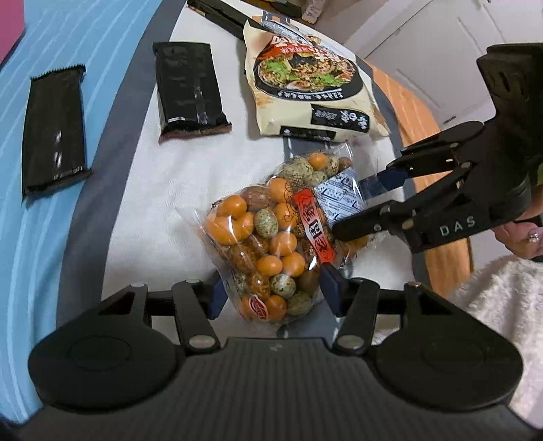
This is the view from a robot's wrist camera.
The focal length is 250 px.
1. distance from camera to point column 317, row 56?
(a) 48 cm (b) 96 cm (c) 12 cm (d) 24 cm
d
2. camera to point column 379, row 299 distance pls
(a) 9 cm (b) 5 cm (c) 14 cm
a
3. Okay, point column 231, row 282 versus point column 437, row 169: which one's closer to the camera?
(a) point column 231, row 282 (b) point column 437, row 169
a
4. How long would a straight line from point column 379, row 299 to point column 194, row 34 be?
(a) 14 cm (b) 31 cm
b
